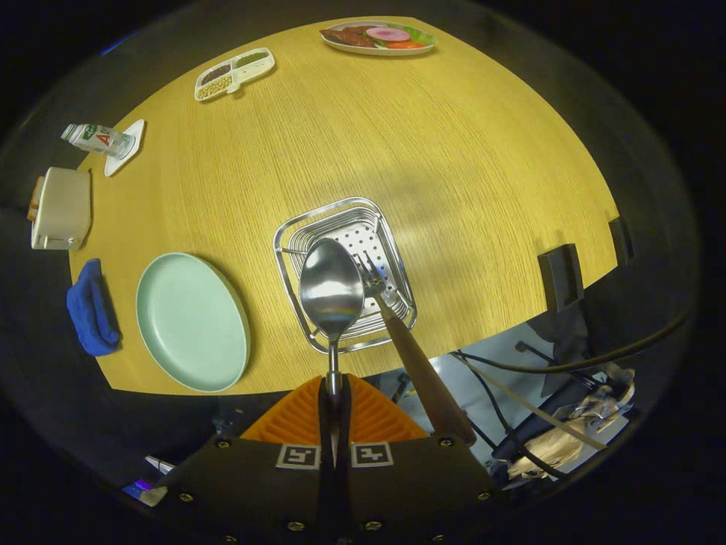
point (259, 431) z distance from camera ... 72 mm
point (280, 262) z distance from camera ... 252 mm
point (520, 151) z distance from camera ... 227 mm
